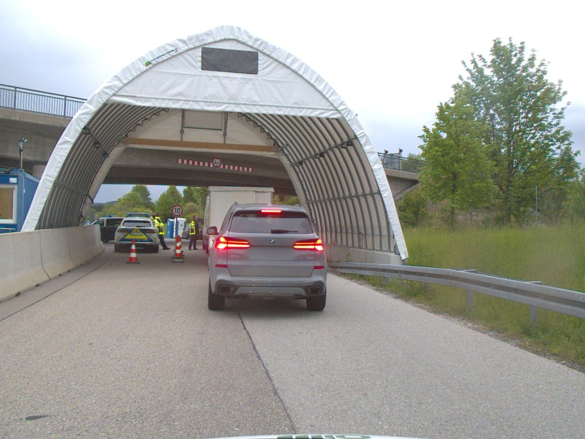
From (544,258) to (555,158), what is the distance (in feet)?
75.2

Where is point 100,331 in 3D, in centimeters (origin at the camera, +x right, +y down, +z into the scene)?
(-258, 143, 795)

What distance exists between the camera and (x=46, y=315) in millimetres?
9086

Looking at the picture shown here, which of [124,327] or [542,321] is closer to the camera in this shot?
[124,327]

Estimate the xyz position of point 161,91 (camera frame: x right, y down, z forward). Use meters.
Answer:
(-3.60, -3.36, 16.19)

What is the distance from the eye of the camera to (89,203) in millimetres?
25406

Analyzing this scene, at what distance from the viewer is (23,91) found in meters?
30.1

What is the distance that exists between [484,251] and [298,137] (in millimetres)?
10941

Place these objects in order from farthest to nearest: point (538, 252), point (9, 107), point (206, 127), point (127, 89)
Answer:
point (9, 107)
point (206, 127)
point (127, 89)
point (538, 252)

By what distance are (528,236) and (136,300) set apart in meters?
10.1

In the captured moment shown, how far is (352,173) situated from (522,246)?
735cm

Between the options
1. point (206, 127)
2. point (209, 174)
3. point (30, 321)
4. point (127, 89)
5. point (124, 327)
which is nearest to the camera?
point (124, 327)

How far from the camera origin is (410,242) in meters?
19.9

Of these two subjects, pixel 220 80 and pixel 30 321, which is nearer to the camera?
pixel 30 321

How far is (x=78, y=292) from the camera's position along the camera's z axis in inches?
475

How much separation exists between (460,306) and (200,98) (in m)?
9.37

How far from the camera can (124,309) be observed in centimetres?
991

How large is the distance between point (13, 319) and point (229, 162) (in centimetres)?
3198

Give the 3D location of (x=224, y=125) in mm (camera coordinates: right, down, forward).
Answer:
(-3068, -4052, 26630)

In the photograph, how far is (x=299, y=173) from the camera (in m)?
26.9

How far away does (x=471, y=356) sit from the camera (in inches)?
269

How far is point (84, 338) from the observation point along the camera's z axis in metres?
7.44

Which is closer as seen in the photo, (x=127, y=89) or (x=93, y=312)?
(x=93, y=312)
